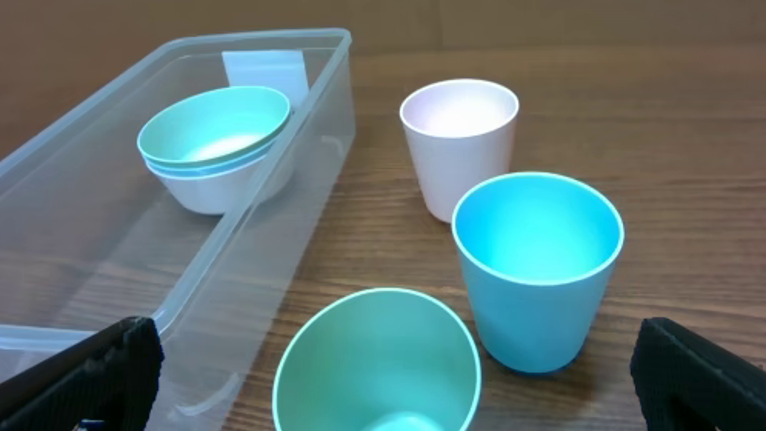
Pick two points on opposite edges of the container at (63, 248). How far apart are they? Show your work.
True span ≈ 19.9 cm
Edge pixels: (17, 149), (290, 275)
Apparent span = √((290 - 17)² + (275 - 149)²) = 301 px
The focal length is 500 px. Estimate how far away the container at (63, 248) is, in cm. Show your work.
Distance = focal length × true span / apparent span = 500 × 19.9 / 301 = 33.1 cm
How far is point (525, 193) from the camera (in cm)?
26.2
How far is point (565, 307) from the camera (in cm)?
21.6
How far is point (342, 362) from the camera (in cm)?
21.5
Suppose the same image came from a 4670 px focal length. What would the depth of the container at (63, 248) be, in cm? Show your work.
Distance = focal length × true span / apparent span = 4670 × 19.9 / 301 = 308.7 cm
